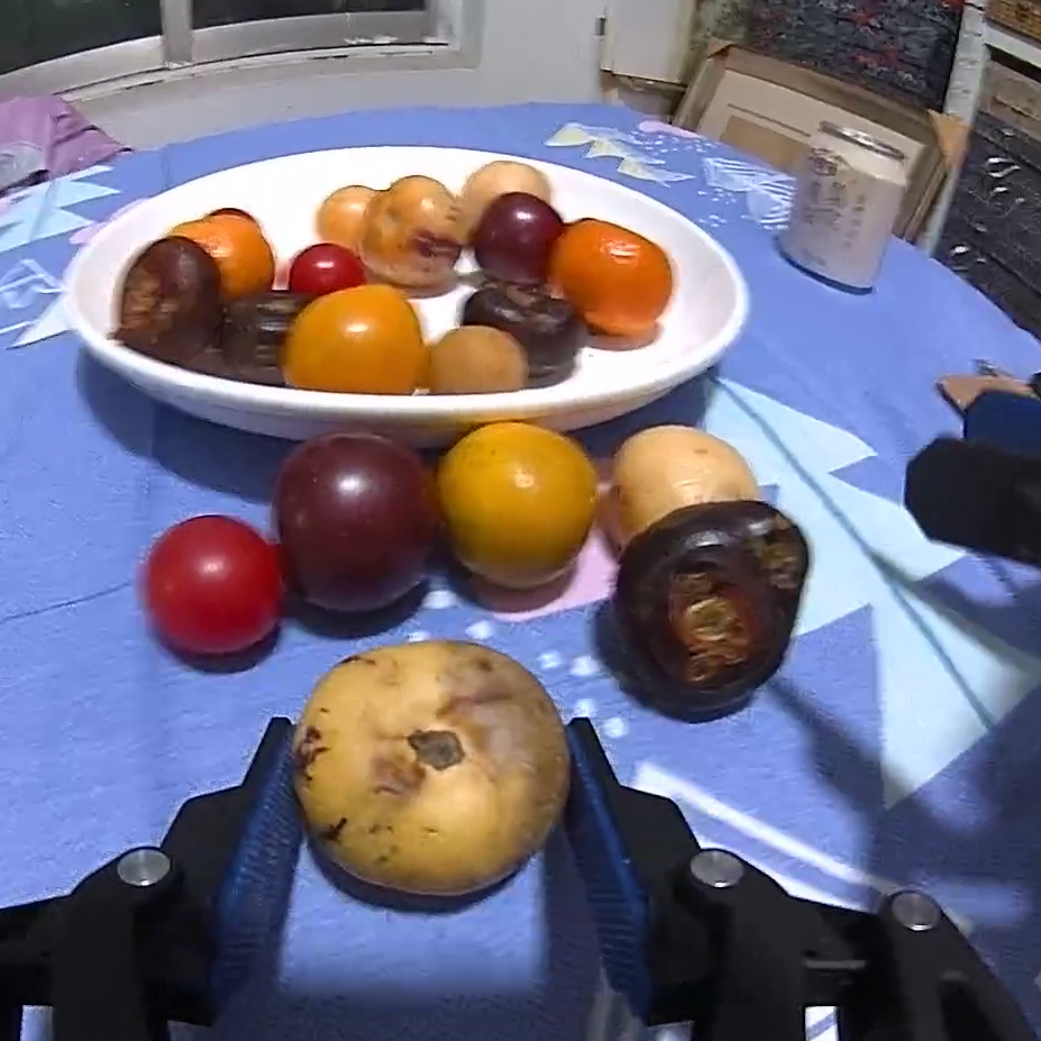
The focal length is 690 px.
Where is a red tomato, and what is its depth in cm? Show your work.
Position in the image: (211, 583)
Opposite edges: (212, 514), (212, 663)
Size in the image = 663 − 514 = 149 px
Physical size ≈ 3.2 cm
Depth = focal length × physical size ÷ size in the image = 690 × 3.2 ÷ 149 = 14.8 cm
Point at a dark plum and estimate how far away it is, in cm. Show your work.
Position in the image: (355, 519)
Opposite edges: (338, 434), (377, 612)
Size in the image = √((377 − 338)² + (612 − 434)²) = 182 px
Physical size ≈ 3.9 cm
Depth = focal length × physical size ÷ size in the image = 690 × 3.9 ÷ 182 = 14.8 cm
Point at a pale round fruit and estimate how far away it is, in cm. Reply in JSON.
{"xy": [681, 480], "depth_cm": 15.4}
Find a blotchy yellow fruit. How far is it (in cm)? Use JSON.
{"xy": [430, 766], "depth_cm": 9.7}
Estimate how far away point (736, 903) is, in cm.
6.8
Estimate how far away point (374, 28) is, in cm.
109.6
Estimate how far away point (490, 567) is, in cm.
15.2
